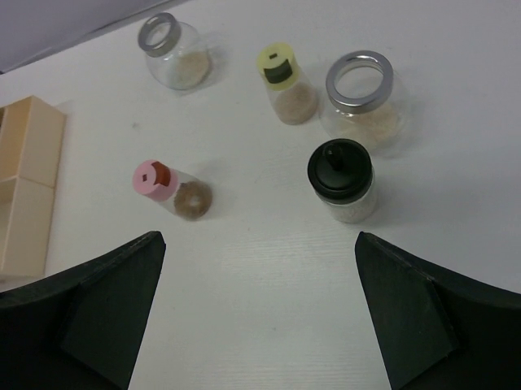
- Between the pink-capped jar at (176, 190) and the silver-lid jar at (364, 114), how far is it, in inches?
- Approximately 9.6 in
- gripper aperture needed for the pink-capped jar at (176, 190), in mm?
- Approximately 52 mm
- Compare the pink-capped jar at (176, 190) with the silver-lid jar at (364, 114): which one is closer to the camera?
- The silver-lid jar
